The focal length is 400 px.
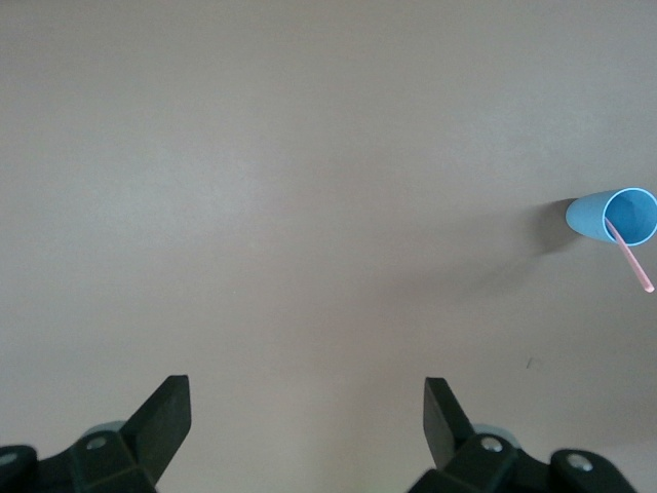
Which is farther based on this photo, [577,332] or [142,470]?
[577,332]

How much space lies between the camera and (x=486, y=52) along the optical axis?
1.951 feet

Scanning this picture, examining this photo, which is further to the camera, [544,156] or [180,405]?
[544,156]

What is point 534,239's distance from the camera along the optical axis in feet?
2.06

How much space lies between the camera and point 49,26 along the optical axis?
0.58 m

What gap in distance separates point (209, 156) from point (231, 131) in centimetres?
5.0

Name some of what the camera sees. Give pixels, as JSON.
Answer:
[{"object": "stick", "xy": [628, 254]}]

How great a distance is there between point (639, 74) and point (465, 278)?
0.40 metres

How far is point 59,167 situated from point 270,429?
0.53m

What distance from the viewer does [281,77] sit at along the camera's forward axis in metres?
0.59

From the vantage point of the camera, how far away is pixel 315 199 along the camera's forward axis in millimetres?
617

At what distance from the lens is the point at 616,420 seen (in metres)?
0.67

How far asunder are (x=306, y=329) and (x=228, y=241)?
0.609ft

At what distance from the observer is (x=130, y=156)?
60.4 centimetres

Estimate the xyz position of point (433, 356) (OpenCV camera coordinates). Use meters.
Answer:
(0.167, 0.173, 0.649)

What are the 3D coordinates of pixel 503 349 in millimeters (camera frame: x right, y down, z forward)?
(282, 162, 650)

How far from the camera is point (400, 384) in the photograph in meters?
0.65

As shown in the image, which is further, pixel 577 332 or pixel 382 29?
pixel 577 332
